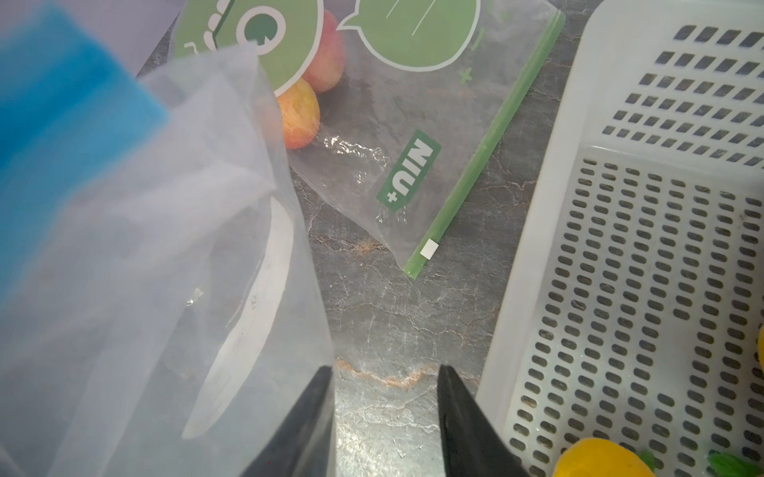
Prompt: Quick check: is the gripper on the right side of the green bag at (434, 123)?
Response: no

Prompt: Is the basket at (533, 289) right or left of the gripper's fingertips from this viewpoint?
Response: right

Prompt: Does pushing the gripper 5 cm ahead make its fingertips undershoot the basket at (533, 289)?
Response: no

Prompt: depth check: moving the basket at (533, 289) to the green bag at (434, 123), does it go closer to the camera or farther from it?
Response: farther

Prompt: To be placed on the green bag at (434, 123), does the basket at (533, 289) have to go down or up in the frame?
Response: up

